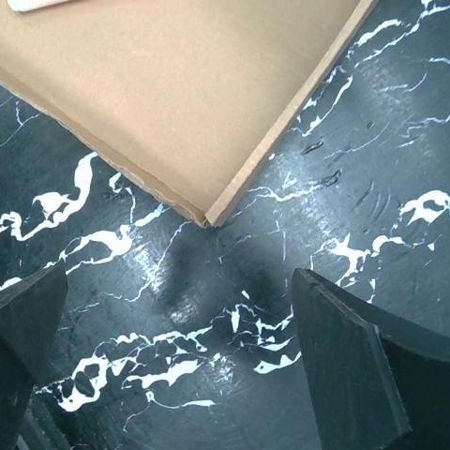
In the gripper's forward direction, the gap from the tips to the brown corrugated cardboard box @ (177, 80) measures 14.5 centimeters.
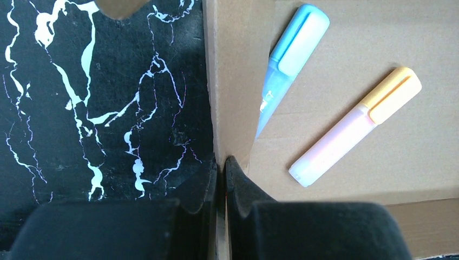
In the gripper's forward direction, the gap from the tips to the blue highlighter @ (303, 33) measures 6.5 centimeters.
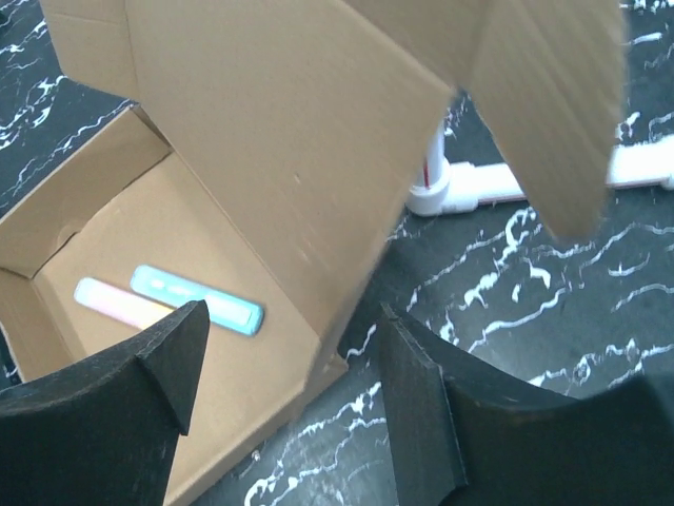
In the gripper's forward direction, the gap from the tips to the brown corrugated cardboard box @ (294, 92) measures 8.8 centimeters.
